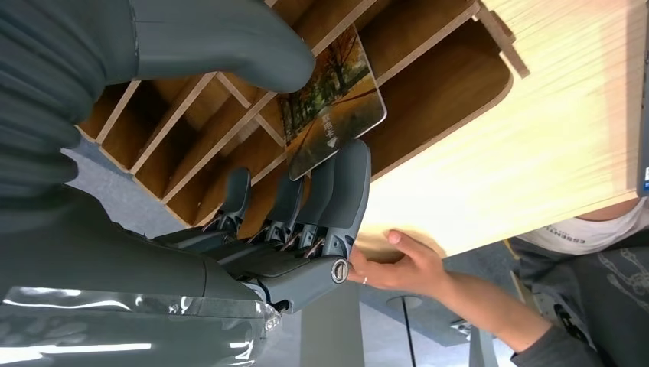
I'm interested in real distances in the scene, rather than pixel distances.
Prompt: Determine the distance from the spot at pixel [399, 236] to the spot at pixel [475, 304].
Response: Around 14.5cm.

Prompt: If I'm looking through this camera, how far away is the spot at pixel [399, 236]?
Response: It's about 41.7cm away.

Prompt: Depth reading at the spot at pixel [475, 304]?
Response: Somewhere near 43.8cm.

